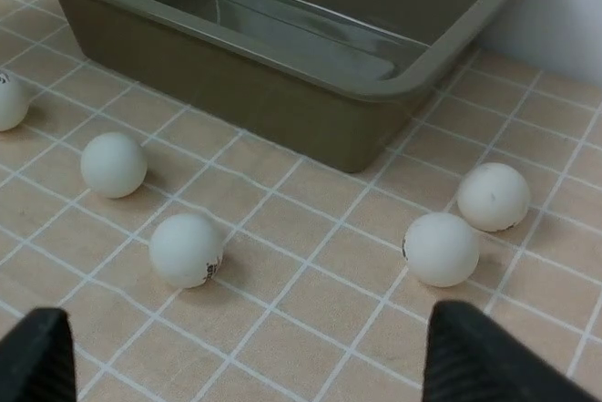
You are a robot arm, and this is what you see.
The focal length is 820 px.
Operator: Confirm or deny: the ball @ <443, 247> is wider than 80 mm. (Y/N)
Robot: N
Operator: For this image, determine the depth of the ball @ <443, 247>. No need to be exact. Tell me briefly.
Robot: Looking through the camera, the ball @ <443, 247> is about 430 mm away.
